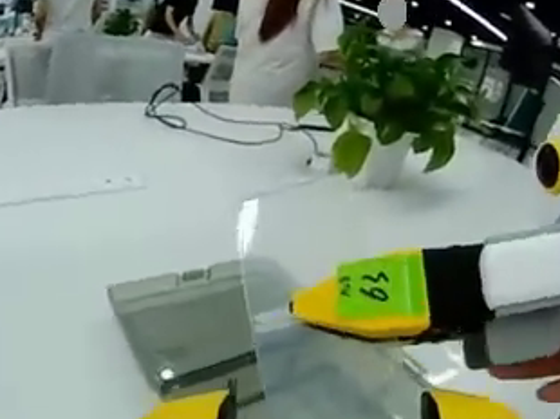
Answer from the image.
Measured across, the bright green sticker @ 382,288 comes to 1.9 cm.
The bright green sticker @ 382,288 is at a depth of 11.7 cm.
